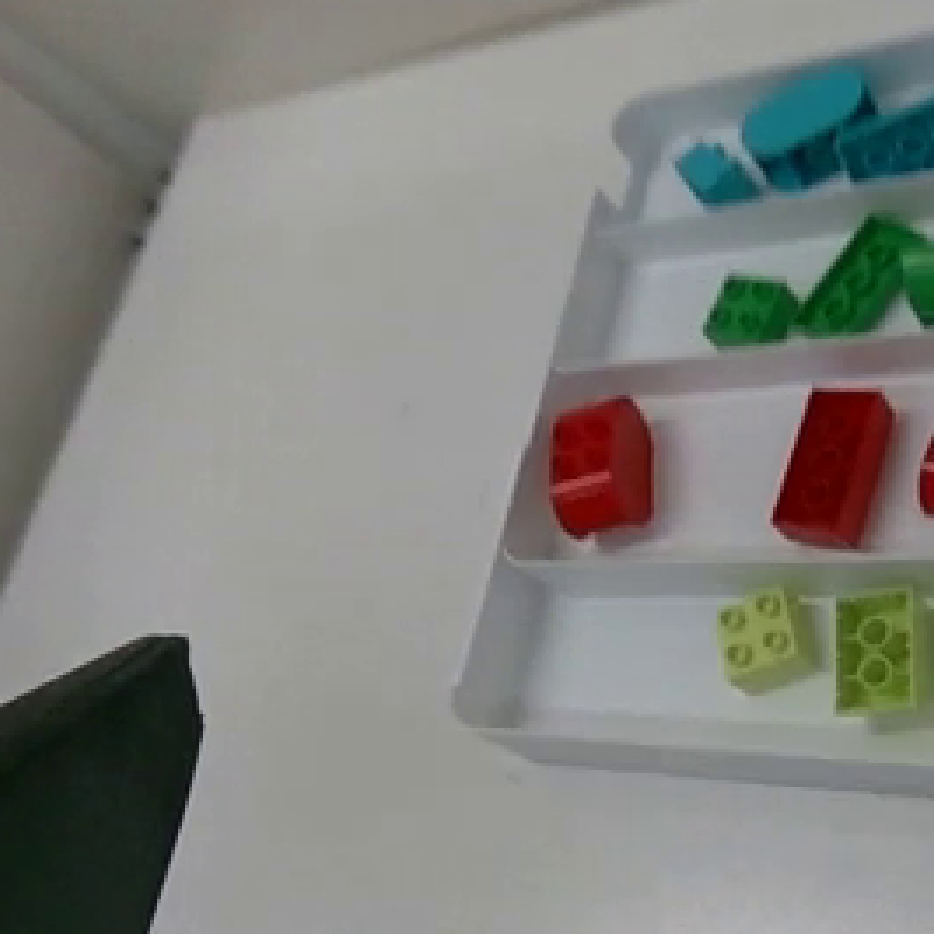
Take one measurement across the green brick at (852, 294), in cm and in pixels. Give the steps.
Actual size ≈ 6.3 cm
Edges: (822, 338), (904, 224)
Apparent size = √((904 - 822)² + (338 - 224)²) = 140 px
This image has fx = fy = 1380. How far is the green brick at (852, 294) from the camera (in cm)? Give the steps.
Depth = focal length × actual size / apparent size = 1380 × 6.3 / 140 = 62.1 cm
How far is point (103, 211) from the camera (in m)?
1.015
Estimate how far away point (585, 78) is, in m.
0.787
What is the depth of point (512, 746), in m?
0.583
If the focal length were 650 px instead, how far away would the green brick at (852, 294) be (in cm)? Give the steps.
Depth = focal length × actual size / apparent size = 650 × 6.3 / 140 = 29.2 cm
